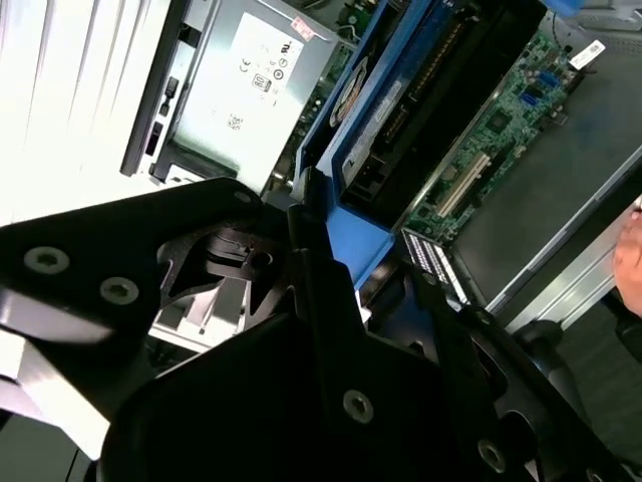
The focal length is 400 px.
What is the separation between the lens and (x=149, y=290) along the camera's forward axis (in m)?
0.070

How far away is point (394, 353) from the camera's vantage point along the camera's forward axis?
84 millimetres

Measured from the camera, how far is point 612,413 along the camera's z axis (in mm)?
1767

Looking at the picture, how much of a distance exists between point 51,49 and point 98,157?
4.57 inches

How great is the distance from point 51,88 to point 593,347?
74.43 inches

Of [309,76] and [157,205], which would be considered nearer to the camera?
[157,205]

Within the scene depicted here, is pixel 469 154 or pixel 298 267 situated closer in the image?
pixel 298 267

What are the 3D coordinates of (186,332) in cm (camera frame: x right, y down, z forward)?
(-20.5, 14.4, 60.7)

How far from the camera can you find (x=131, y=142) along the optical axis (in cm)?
28.1

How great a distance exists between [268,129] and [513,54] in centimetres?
19.9

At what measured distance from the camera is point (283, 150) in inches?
11.84

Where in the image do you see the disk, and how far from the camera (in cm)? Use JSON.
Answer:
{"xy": [401, 101], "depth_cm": 13.0}

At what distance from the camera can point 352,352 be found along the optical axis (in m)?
0.075

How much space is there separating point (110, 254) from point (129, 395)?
2.6 centimetres

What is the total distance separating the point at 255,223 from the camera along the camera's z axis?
4.27 inches

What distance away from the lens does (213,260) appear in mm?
105

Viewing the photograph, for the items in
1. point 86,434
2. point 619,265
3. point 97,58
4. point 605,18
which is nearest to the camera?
point 86,434

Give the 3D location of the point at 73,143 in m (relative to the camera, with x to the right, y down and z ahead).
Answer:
(-0.285, -0.111, 0.454)
